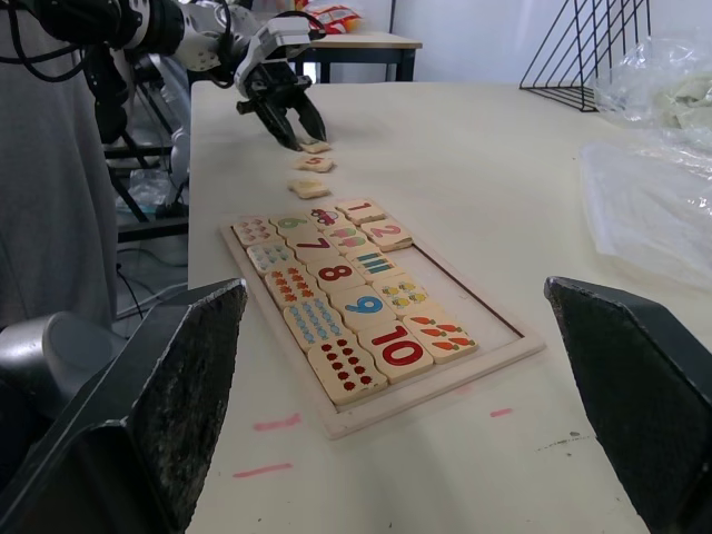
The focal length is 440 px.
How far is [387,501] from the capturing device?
160 millimetres

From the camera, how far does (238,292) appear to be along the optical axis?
98 mm

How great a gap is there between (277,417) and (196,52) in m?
0.434

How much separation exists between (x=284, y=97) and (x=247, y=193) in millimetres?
165

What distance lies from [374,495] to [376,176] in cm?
31.8

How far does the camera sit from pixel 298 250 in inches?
11.64

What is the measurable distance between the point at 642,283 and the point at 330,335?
21.3 cm

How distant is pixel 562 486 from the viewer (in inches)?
6.52

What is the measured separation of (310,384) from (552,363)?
124mm

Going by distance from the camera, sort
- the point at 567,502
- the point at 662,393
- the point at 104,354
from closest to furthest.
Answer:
the point at 662,393 < the point at 567,502 < the point at 104,354

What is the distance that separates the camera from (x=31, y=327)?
1.215 feet

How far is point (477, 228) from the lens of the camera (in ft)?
1.133

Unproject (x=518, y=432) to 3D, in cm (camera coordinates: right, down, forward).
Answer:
(7.2, 7.3, 18.6)

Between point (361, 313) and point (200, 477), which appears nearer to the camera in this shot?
point (200, 477)

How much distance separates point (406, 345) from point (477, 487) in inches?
2.95

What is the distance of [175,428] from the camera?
2.55 inches

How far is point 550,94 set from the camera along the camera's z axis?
2.643ft

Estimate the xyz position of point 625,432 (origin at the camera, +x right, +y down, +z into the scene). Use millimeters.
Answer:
(46, 29, 73)

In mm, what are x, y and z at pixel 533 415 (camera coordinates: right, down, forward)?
(81, 69, 194)

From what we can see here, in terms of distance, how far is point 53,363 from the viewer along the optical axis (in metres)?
0.355

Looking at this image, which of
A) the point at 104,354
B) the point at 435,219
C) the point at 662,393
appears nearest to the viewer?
the point at 662,393

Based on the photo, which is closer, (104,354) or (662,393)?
(662,393)

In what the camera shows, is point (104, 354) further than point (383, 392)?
Yes
